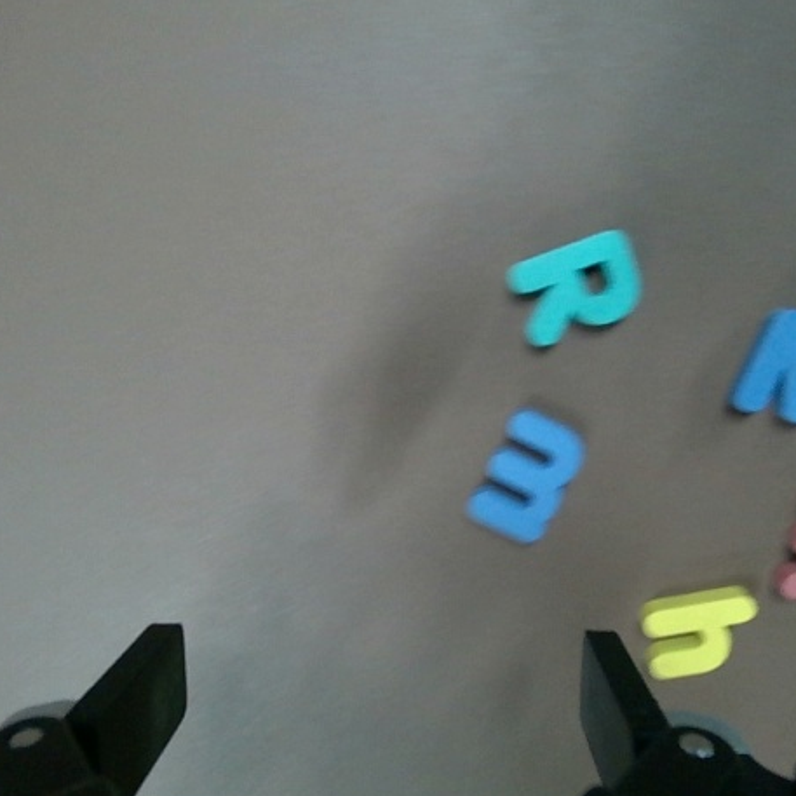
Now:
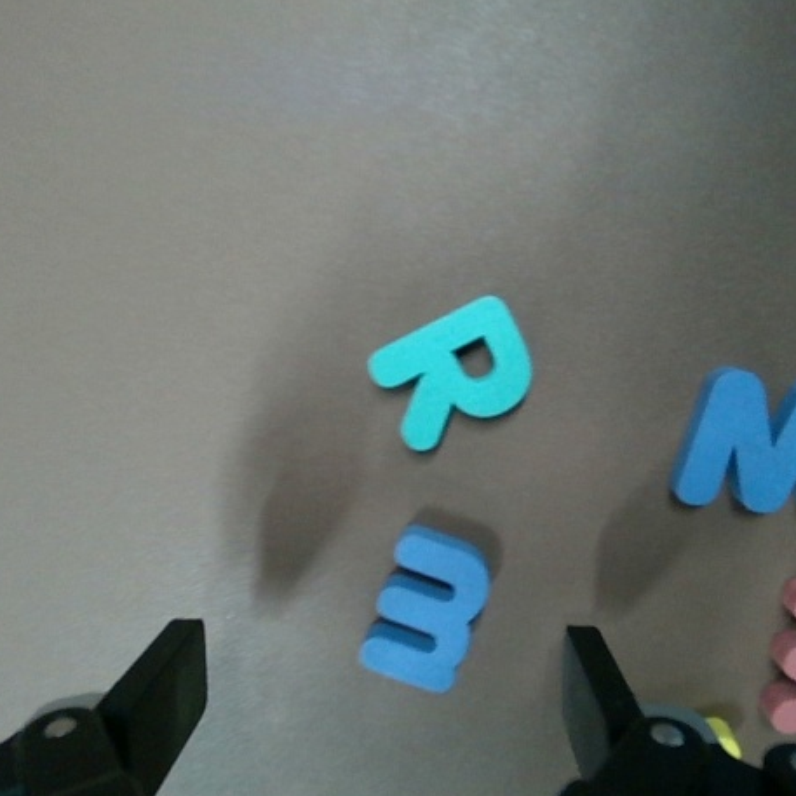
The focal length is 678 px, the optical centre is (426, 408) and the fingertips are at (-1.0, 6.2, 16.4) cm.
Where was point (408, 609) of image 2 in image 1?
[512, 473]
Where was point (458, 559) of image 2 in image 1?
[559, 437]
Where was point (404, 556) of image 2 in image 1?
[515, 430]
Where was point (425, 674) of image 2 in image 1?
[520, 526]
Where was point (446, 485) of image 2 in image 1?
[557, 376]
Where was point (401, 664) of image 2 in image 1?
[501, 516]
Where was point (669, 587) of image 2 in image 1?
[718, 477]
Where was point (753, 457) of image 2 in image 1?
out of view
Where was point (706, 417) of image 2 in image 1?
[764, 345]
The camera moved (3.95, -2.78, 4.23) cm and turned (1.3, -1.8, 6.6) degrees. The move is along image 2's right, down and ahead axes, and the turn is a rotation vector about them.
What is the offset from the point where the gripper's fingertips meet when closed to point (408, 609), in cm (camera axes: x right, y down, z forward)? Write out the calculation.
In image 1: (512, 473)
Lens distortion: small
Corrected for the turn = (512, 473) rotated by (-1.3, 1.8, -6.6) degrees = (542, 477)
Disparity in x = 542 - 408 = 134 px
Pixels from centre = 542 - 426 = 116 px
Depth = (focal length * move right - pixels from centre * move ahead) / disparity = (678 * 3.95 - 116 * 4.23) / 134 = (2678.1 - 490.68) / 134 = 2187.42 / 134 = 16.3 cm
Right of the camera = (x - centre x) * depth / focal length = (408 - 426) * 16.3 / 678 = -0.4 cm
Down from the camera = (y - centre y) * depth / focal length = (609 - 408) * 16.3 / 678 = 4.8 cm
From the fingertips = (right, down, depth) - fingertips = (-0.4, 4.8, 16.3) - (-1.0, 6.2, 16.4) = (0.6, -1.4, -0.1) cm
Between the fingers? maybe
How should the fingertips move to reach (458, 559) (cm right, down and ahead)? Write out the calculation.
In image 1: (559, 437)
Lens distortion: small
Corrected for the turn = (559, 437) rotated by (-1.3, 1.8, -6.6) degrees = (585, 436)
Disparity in x = 585 - 458 = 127 px
Pixels from centre = 585 - 426 = 159 px
Depth = (focal length * move right - pixels from centre * move ahead) / disparity = (678 * 3.95 - 159 * 4.23) / 127 = (2678.1 - 672.57) / 127 = 2005.53 / 127 = 15.8 cm
Right of the camera = (x - centre x) * depth / focal length = (458 - 426) * 15.8 / 678 = 0.7 cm
Down from the camera = (y - centre y) * depth / focal length = (559 - 408) * 15.8 / 678 = 3.5 cm
From the fingertips = (right, down, depth) - fingertips = (0.7, 3.5, 15.8) - (-1.0, 6.2, 16.4) = (1.7, -2.7, -0.6) cm
Between the fingers? no
